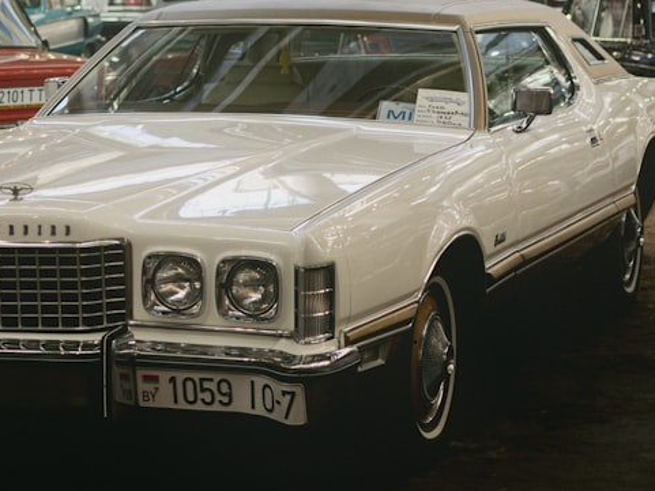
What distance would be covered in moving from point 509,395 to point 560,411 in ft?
0.79

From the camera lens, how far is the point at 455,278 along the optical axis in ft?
16.4

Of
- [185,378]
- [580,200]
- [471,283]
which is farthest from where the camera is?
[580,200]

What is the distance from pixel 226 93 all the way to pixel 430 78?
68cm

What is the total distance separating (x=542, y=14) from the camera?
6.58 meters

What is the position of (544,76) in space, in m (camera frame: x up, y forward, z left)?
(0.64, 6.32, -0.81)

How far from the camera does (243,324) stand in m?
4.16

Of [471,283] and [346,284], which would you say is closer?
[346,284]

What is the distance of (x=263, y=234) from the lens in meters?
4.13

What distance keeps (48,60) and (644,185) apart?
397cm

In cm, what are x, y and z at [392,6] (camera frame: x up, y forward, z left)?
(82, 571, -22)

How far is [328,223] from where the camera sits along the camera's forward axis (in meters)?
4.19

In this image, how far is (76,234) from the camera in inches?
165

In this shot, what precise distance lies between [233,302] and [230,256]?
0.12 meters

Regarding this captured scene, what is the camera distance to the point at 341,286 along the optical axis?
4.15 m

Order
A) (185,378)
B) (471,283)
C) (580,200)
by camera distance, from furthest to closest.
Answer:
1. (580,200)
2. (471,283)
3. (185,378)

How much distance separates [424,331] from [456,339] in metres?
0.31

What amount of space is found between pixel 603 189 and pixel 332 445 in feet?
6.82

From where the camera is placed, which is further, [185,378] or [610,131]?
[610,131]

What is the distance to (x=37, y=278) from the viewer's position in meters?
4.23

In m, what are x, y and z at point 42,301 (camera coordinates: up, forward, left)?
(-0.14, 4.24, 0.73)

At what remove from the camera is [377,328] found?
4.32 metres

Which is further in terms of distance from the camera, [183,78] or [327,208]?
[183,78]
